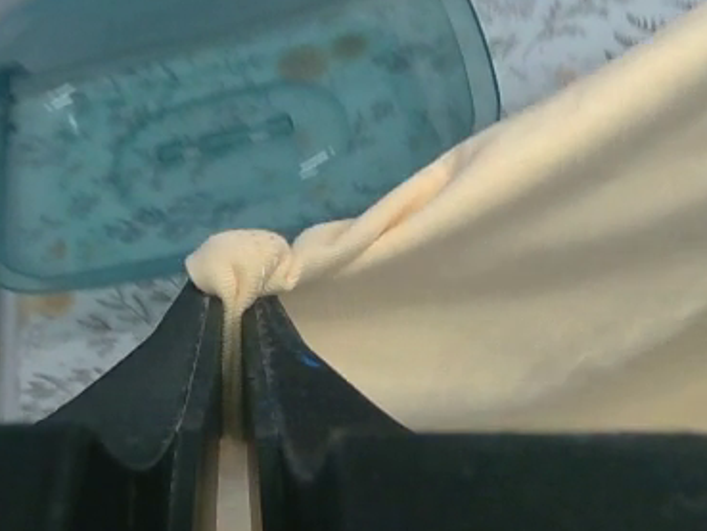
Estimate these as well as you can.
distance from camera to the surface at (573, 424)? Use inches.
9.2 in
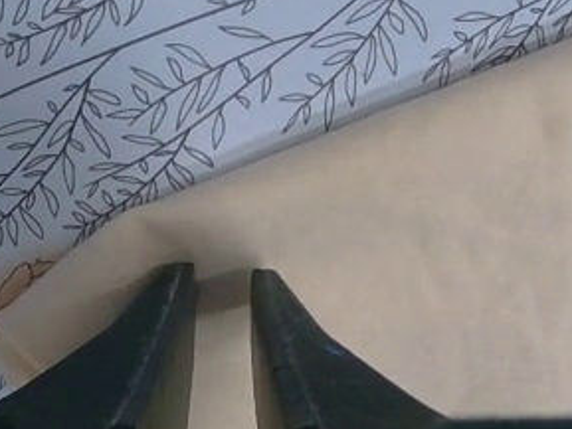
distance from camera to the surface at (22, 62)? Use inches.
4.7 in
